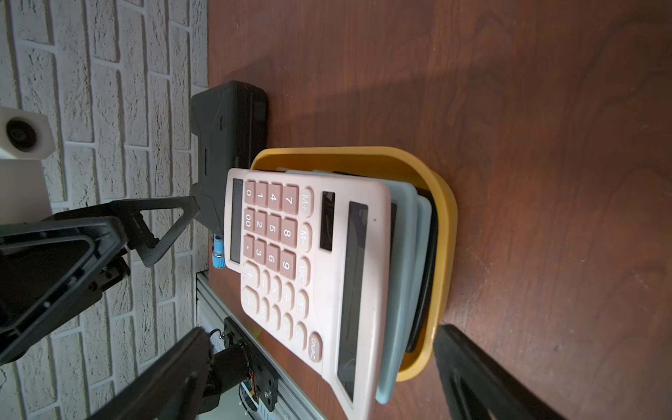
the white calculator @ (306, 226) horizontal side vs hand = left
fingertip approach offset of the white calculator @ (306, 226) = 7.1 centimeters
